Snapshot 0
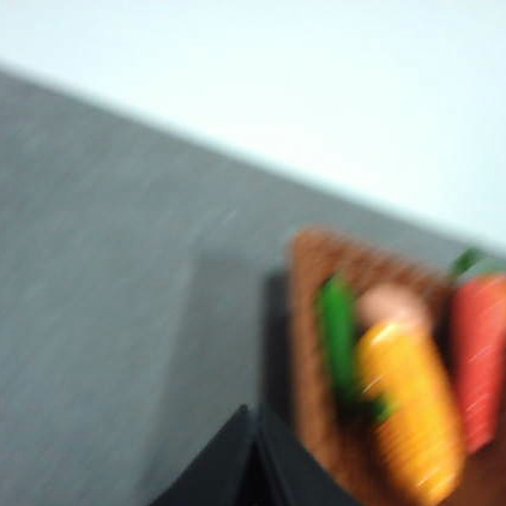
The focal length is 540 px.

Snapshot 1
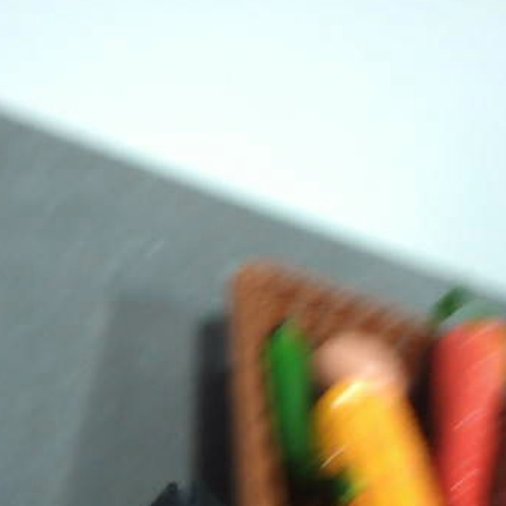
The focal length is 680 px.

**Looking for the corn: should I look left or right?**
right

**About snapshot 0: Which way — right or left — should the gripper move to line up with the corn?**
right

